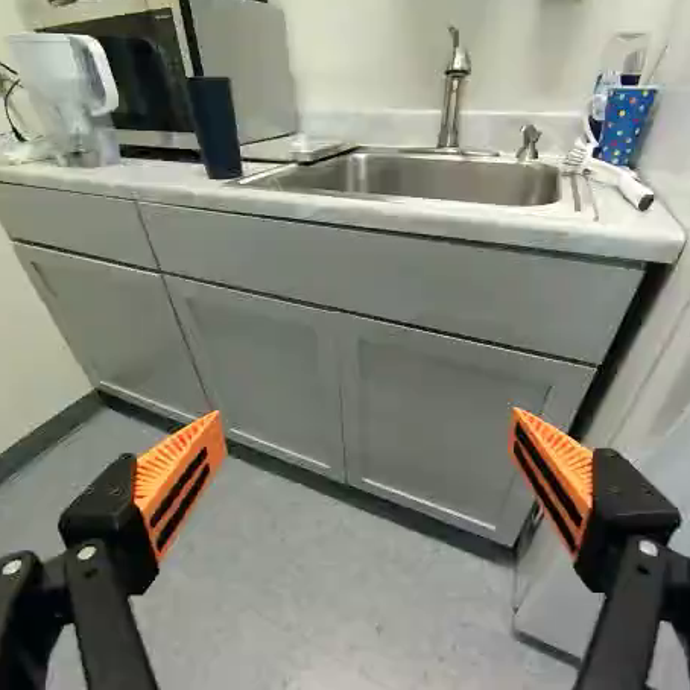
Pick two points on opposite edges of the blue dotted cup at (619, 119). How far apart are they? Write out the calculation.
Physical size ~ 7.5 cm
Edges: (605, 115), (642, 128)
Size in pixels = sqrt((642 - 605)**2 + (128 - 115)**2) = 39 px
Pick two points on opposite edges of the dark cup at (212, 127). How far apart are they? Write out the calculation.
Physical size ~ 7.5 cm
Edges: (195, 130), (236, 124)
Size in pixels = sqrt((236 - 195)**2 + (130 - 124)**2) = 41 px
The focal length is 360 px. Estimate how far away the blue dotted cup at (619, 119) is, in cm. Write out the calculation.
Depth = focal length * physical size / size in pixels = 360 * 7.5 / 39 = 69.2 cm
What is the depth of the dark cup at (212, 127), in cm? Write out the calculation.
Depth = focal length * physical size / size in pixels = 360 * 7.5 / 41 = 65.9 cm
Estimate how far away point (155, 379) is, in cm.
108.3
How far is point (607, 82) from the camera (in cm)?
75.5
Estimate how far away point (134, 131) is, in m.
0.857
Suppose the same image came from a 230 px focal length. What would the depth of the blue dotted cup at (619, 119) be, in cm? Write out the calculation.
Depth = focal length * physical size / size in pixels = 230 * 7.5 / 39 = 44.2 cm
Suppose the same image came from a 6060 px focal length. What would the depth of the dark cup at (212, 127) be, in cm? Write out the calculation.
Depth = focal length * physical size / size in pixels = 6060 * 7.5 / 41 = 1108.5 cm
